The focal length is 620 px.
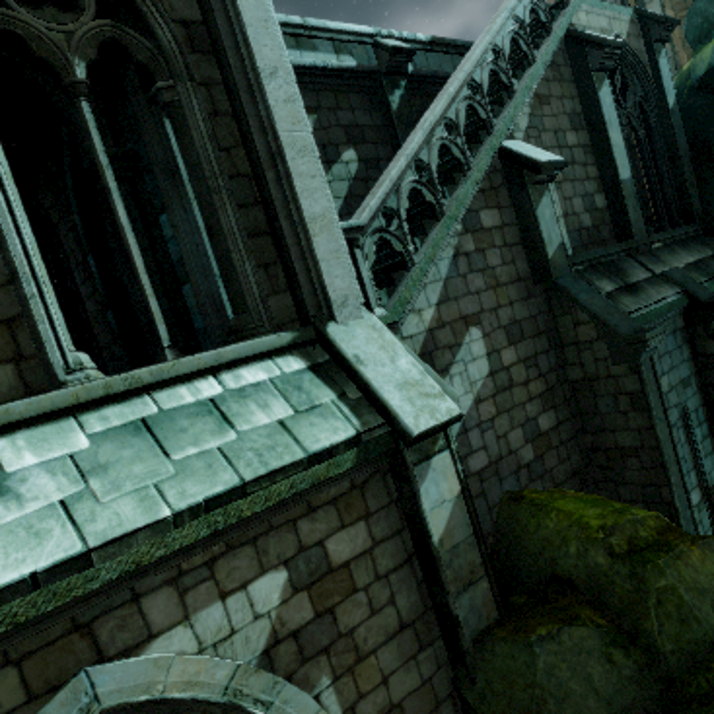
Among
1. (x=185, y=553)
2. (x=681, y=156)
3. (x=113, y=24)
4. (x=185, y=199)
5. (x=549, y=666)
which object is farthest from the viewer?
(x=681, y=156)

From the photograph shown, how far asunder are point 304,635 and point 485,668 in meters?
2.11

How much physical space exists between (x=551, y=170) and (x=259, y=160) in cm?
549

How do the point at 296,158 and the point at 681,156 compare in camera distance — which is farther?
the point at 681,156

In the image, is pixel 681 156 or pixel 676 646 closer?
pixel 676 646

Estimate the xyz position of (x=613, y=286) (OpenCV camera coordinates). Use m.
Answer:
(4.74, -1.29, 10.86)

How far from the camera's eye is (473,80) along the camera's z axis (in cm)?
1059

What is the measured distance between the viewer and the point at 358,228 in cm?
866

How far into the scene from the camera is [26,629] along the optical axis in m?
4.86

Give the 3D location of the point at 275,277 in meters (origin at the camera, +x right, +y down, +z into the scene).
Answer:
(-0.85, -0.89, 7.26)

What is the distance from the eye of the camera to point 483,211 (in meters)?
10.4

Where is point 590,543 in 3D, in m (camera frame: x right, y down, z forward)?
(2.60, 2.08, 6.53)

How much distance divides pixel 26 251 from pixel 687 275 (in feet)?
37.9

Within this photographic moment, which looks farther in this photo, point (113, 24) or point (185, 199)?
point (185, 199)

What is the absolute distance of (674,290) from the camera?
11.4m

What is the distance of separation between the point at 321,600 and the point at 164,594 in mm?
1505

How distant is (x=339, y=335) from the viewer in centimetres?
707

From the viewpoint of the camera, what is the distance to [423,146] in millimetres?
9603

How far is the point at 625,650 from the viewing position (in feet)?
19.4

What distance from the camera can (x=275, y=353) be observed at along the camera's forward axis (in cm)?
693

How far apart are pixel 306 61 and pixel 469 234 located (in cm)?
451

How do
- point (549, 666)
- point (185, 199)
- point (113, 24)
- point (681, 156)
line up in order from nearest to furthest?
point (549, 666), point (113, 24), point (185, 199), point (681, 156)

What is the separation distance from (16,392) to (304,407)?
241cm
